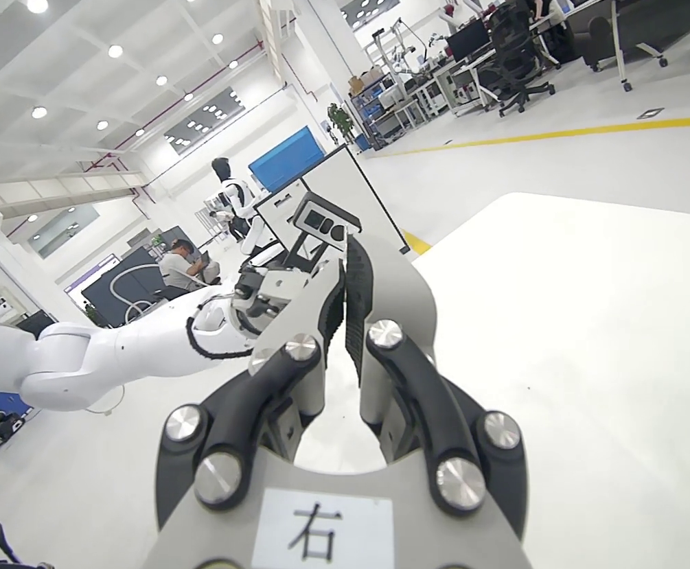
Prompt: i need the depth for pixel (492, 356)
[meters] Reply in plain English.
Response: In this image, the depth of pixel (492, 356) is roughly 0.361 meters.

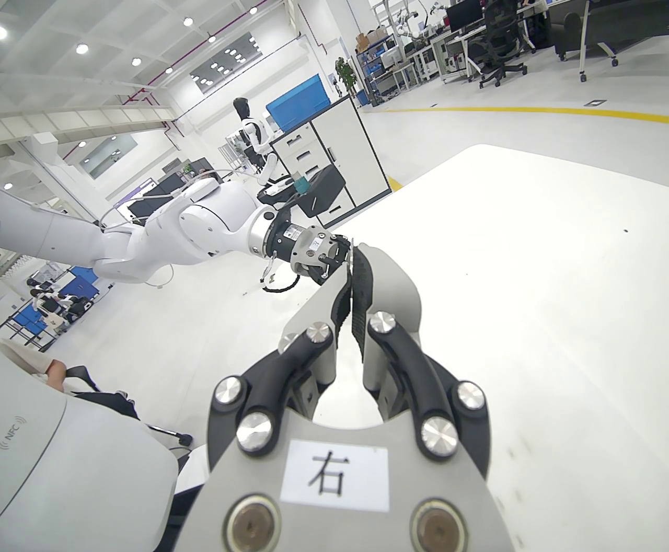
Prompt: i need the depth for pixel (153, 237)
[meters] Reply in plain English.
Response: In this image, the depth of pixel (153, 237) is roughly 0.399 meters.

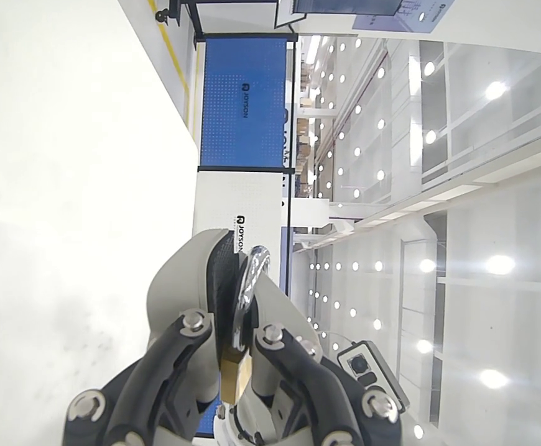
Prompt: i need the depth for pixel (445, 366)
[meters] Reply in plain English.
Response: In this image, the depth of pixel (445, 366) is roughly 4.628 meters.

